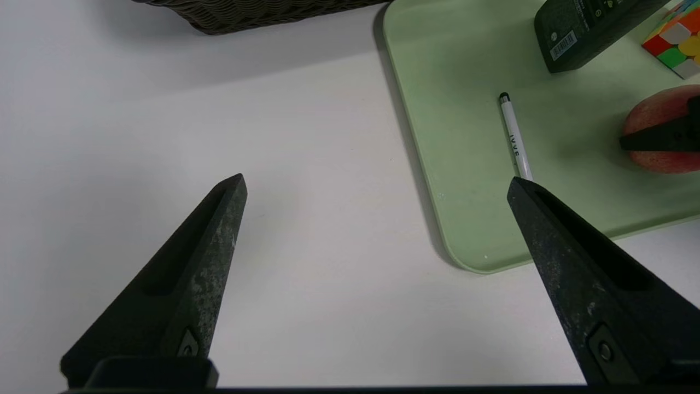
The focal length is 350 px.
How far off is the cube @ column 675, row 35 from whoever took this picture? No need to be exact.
roughly 13 inches
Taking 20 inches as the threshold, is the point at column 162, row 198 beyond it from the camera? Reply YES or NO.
NO
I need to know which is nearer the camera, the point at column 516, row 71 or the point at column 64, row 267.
the point at column 64, row 267
